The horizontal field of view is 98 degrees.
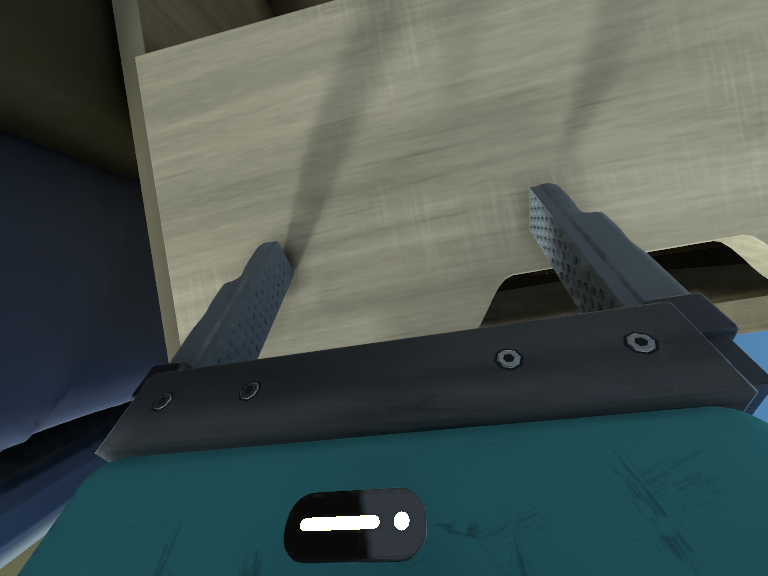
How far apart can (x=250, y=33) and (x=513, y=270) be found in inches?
6.97

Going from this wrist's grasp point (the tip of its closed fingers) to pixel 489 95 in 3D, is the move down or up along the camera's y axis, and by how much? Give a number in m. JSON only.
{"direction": "up", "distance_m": 0.066}

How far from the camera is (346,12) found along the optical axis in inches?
6.46

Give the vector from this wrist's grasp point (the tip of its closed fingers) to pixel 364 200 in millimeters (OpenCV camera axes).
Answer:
(-17, -19, 12)

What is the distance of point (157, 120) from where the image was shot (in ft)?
0.578

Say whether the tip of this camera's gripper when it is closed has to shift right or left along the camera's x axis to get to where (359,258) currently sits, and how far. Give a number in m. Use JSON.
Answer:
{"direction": "left", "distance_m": 0.019}

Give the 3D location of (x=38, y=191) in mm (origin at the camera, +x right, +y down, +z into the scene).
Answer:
(-215, -60, 208)

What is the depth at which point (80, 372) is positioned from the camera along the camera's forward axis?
214 millimetres

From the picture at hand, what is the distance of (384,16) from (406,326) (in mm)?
151

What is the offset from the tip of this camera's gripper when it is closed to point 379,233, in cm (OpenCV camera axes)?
(-0.9, -0.2, 1.1)

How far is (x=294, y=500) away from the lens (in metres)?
0.048

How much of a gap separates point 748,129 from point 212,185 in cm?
24.7

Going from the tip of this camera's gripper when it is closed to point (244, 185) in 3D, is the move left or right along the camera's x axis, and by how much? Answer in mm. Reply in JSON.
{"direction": "left", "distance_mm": 78}

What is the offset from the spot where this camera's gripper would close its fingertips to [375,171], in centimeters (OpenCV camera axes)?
(-1.1, -3.3, 1.2)

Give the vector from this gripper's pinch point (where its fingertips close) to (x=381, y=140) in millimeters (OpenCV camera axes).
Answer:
(-8, -48, 11)

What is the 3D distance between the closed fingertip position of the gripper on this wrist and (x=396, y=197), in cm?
2.2

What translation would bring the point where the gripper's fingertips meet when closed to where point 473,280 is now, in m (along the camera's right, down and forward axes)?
(0.035, 0.021, 0.006)

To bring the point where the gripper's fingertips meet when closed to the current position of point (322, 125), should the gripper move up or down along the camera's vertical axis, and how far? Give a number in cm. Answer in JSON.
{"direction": "up", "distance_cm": 5.7}

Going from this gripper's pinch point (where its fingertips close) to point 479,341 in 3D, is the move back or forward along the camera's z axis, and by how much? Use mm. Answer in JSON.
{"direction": "back", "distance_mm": 88}

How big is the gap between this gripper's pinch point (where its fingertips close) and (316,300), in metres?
0.053
